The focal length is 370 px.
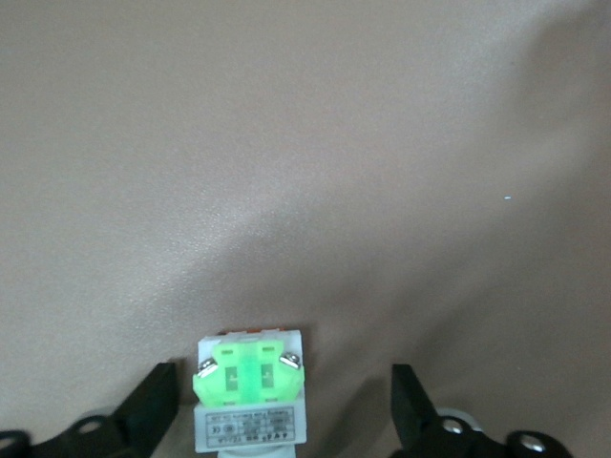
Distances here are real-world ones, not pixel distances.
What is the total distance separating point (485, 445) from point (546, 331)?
7.9 centimetres

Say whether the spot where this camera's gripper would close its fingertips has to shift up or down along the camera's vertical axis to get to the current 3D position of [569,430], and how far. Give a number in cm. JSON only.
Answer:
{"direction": "down", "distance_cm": 2.1}

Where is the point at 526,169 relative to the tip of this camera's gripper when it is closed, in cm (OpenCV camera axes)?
(10.9, -9.1, 0.2)

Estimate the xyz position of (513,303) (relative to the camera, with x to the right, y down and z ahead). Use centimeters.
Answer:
(8.9, 3.1, 15.9)

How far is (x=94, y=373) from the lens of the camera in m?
0.146

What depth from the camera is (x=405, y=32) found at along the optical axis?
169 mm

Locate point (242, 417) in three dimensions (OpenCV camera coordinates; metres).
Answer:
(-0.023, 0.065, 0.129)

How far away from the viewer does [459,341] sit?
0.156 m

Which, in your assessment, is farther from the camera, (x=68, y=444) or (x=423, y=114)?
(x=423, y=114)

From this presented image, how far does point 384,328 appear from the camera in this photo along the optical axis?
15.5 centimetres

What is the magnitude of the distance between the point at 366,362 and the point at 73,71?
0.176m

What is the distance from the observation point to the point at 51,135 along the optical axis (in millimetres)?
154

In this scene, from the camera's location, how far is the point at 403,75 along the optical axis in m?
0.166

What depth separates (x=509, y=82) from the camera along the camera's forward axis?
17.0 cm

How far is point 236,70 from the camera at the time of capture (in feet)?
0.531

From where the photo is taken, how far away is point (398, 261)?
0.518 ft

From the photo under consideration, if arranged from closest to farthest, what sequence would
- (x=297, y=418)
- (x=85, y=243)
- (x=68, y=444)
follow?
1. (x=68, y=444)
2. (x=297, y=418)
3. (x=85, y=243)

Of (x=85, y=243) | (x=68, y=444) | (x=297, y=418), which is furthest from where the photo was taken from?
(x=85, y=243)

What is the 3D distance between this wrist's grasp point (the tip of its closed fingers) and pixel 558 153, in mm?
159

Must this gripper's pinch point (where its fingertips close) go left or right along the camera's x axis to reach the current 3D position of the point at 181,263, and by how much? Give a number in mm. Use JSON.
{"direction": "left", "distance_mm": 42}

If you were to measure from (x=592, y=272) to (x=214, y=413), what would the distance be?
169 millimetres

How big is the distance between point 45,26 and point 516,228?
22.3cm

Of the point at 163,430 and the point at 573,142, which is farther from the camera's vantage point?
the point at 573,142

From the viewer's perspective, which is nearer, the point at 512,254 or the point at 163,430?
the point at 163,430

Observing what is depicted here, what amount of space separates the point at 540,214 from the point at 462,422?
0.342 feet

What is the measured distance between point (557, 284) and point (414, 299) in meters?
0.065

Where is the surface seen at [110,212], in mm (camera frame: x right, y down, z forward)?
(-82, -9, 153)
